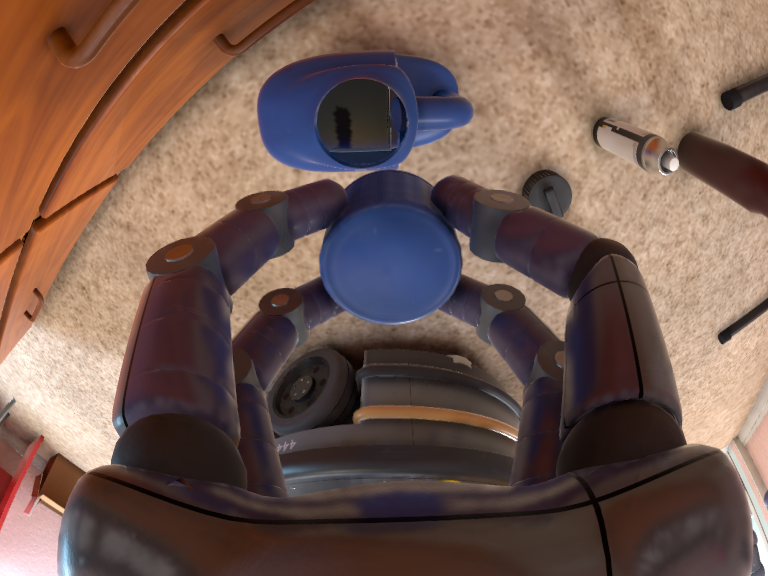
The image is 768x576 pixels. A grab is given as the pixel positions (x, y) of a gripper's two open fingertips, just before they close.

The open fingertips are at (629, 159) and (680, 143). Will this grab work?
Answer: Yes

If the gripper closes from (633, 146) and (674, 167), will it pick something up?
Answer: Yes

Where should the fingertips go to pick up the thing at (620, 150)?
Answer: [[655, 125], [656, 183]]

